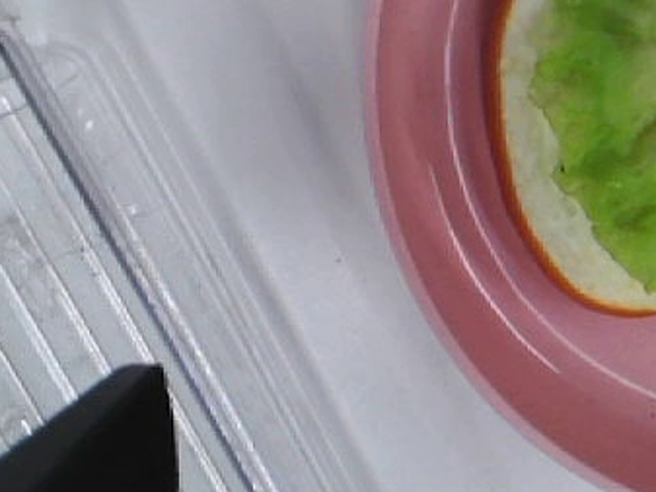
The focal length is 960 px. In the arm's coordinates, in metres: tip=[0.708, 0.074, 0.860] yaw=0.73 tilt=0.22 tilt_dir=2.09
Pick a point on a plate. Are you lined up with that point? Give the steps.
Plate: at (635, 401)
Going straight down, the gripper lands at: (425, 245)
Gap right in the picture ~ 0.055 m
Gap up in the picture ~ -0.044 m
Picture right, in the arm's axes = (cos(yaw), sin(yaw)) = (cos(0.73), sin(0.73)) = (0.745, 0.667)
Picture up, in the arm's axes = (-sin(yaw), cos(yaw)) = (-0.667, 0.745)
Move = gap right * picture right + gap up * picture up = 0.055 * (0.745, 0.667) + (-0.044) * (-0.667, 0.745) = (0.070, 0.004) m
New position = tip + move = (0.708, 0.074) + (0.070, 0.004) = (0.778, 0.078) m
Distance to move = sqrt(0.070**2 + 0.004**2) = 0.070 m
Lined up (within 0.02 m)? 0.070 >= 0.02, so no
